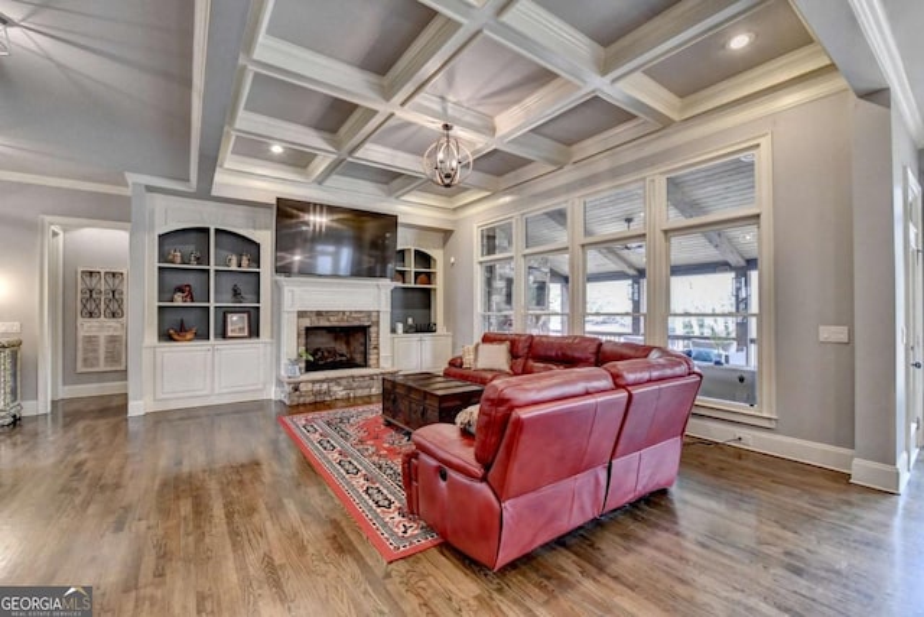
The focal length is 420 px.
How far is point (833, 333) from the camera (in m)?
3.379
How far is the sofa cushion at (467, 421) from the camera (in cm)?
243.6
